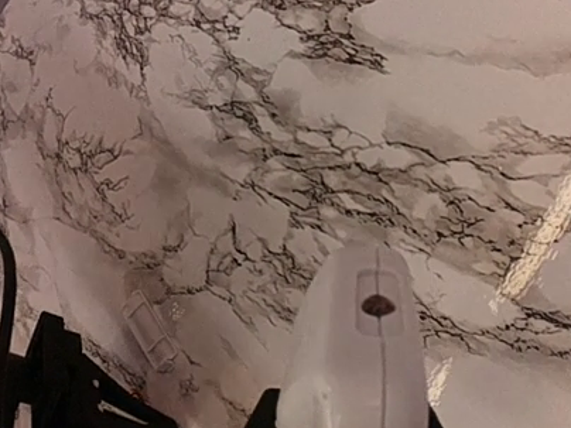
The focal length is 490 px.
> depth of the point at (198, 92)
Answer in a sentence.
The camera is separated from the point at (198, 92) by 34.8 cm.
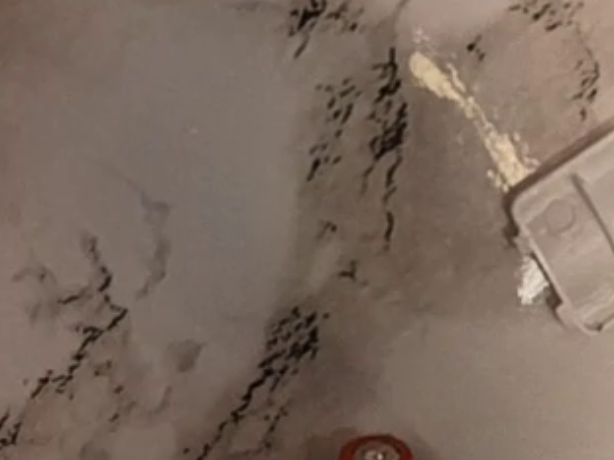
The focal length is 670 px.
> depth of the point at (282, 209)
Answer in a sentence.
The camera is separated from the point at (282, 209) by 8.5 cm.
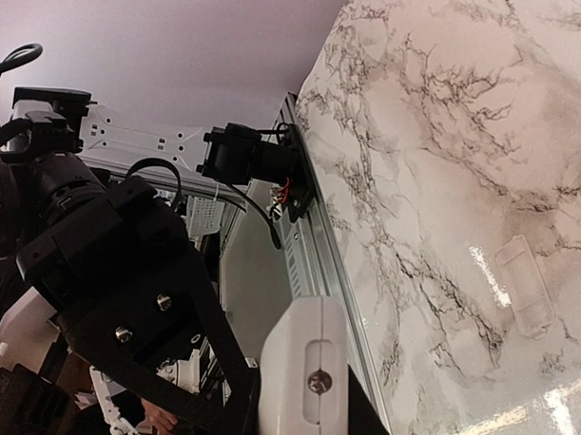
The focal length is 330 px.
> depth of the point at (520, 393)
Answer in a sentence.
The camera is separated from the point at (520, 393) by 13.5 cm.
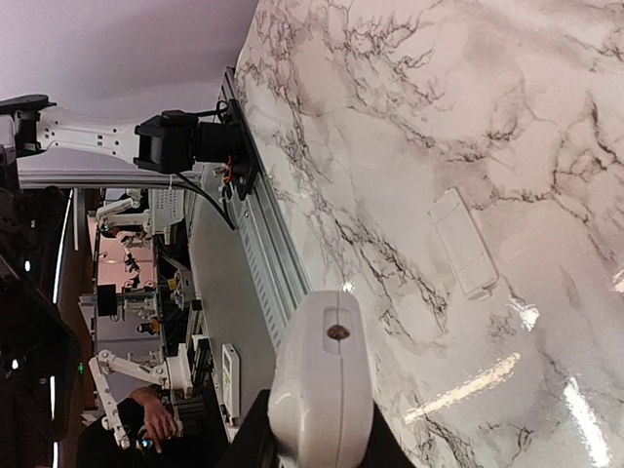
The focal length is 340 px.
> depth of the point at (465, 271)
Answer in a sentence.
The camera is separated from the point at (465, 271) by 16.3 cm.
